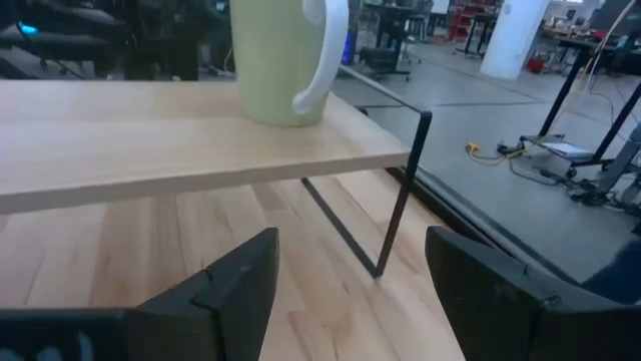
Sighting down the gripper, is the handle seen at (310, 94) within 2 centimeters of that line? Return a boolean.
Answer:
False
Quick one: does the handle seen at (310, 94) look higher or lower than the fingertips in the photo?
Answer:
The handle seen at (310, 94) is higher in the photo.
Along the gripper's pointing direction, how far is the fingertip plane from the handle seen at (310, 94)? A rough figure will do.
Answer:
15 centimeters or so.
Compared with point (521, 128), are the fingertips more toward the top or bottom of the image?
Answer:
The fingertips are closer to the bottom edge than point (521, 128).
